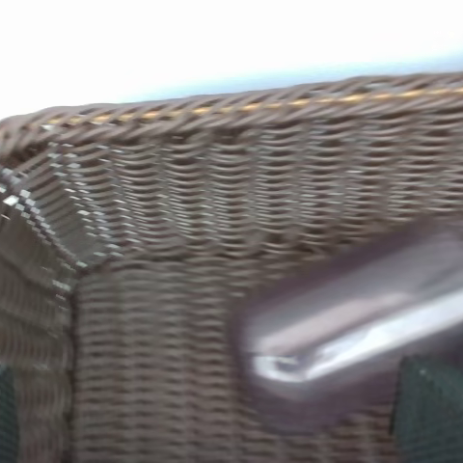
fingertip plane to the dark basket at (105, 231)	17.4cm.
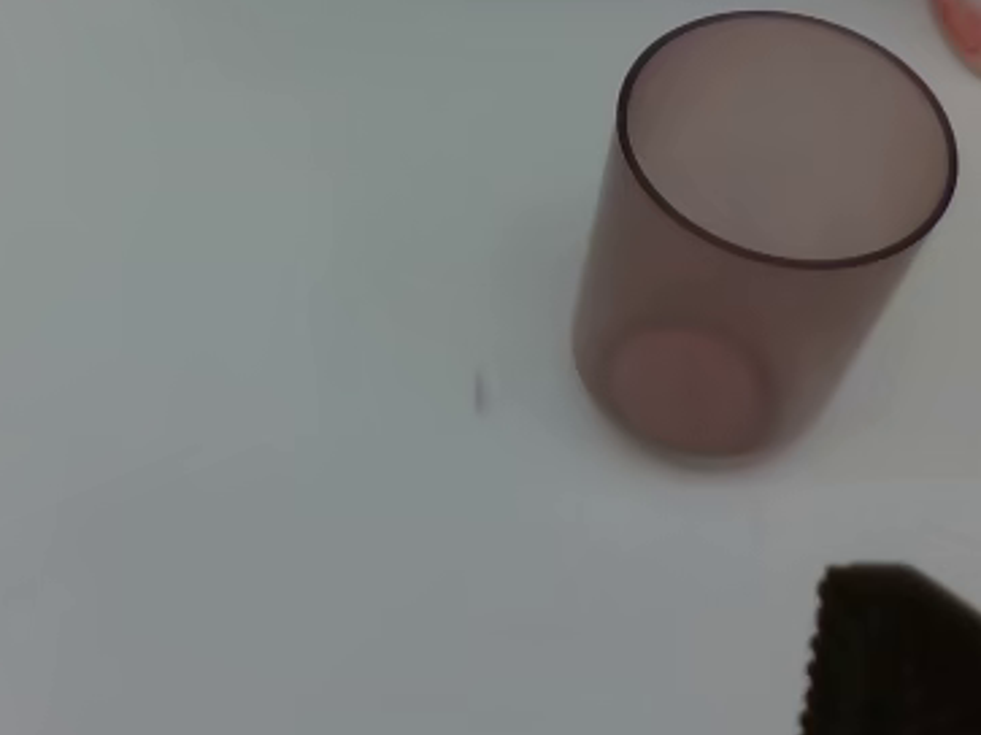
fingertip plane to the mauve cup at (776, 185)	24.8cm.
